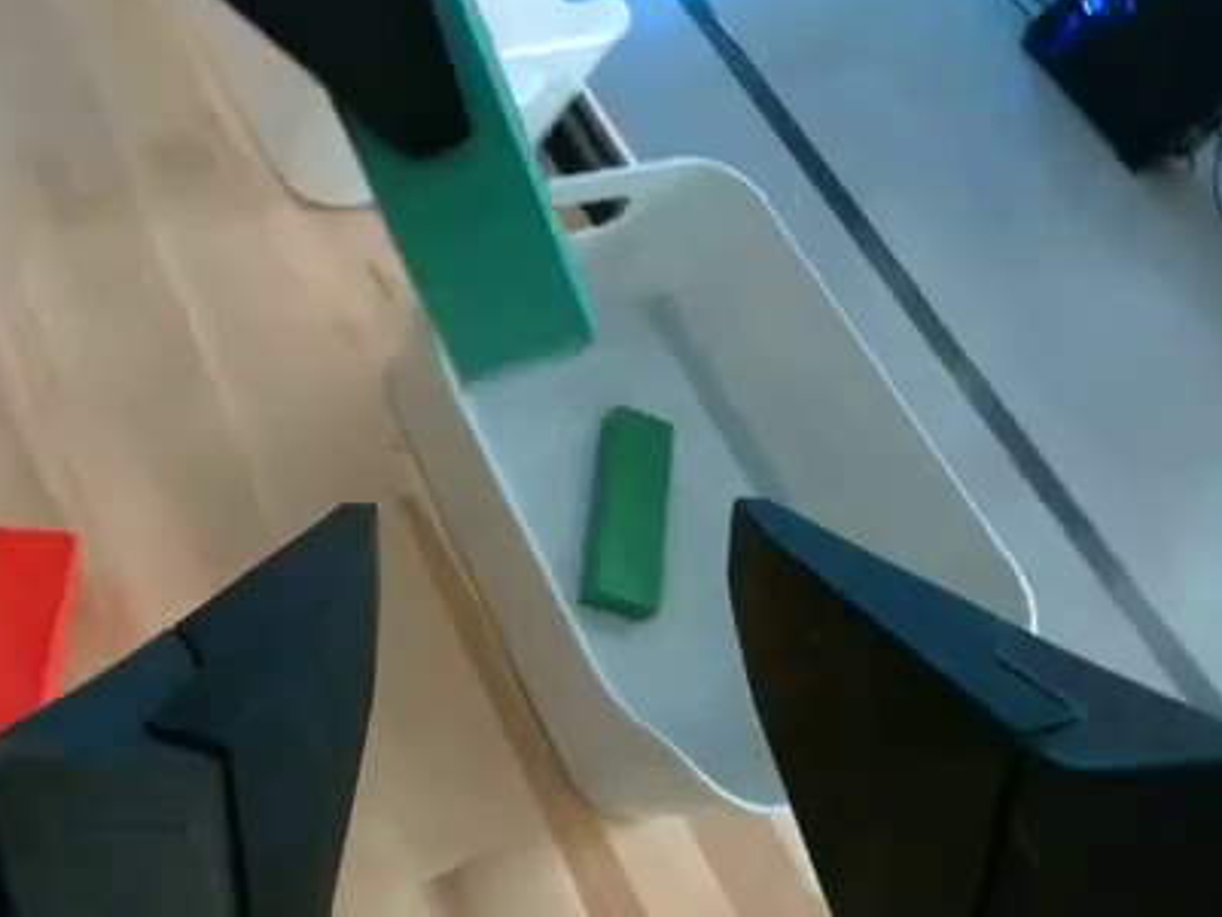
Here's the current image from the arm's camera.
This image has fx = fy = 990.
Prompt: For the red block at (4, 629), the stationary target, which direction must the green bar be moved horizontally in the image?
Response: Left.

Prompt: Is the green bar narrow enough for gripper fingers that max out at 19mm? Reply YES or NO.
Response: NO.

